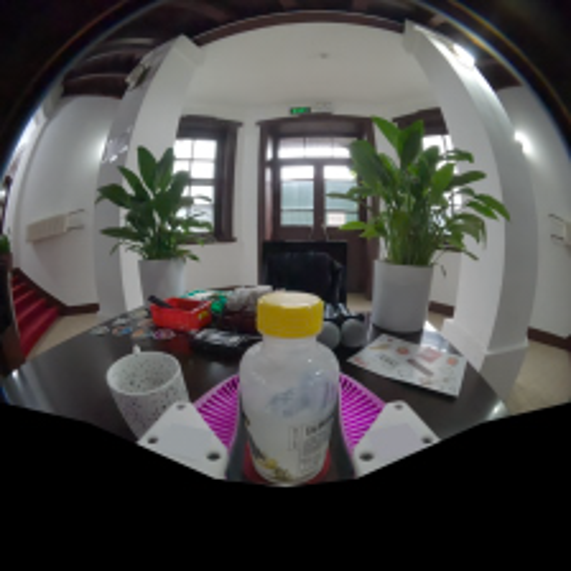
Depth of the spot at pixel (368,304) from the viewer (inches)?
About 113.2 inches.
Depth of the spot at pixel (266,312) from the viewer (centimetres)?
Close to 12.0 centimetres.
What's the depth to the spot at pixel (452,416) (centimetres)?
About 18.3 centimetres.
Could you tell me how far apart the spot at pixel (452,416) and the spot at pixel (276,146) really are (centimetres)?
That's roughly 385.6 centimetres.
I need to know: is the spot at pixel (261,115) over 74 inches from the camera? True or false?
True.
